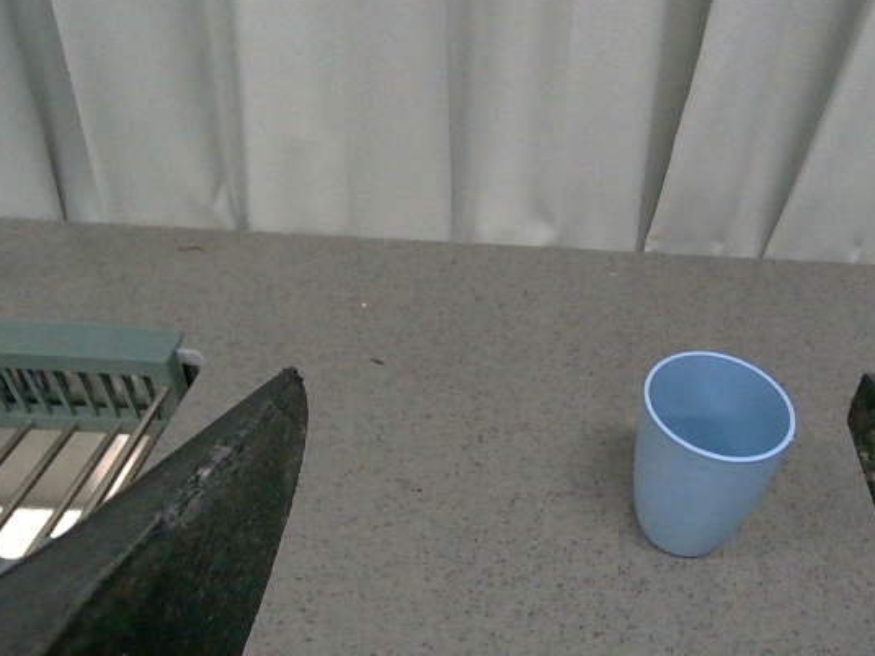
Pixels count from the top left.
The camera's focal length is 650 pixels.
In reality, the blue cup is 2.8 inches wide.
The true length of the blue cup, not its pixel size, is 4.5 inches.
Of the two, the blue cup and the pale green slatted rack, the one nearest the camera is the blue cup.
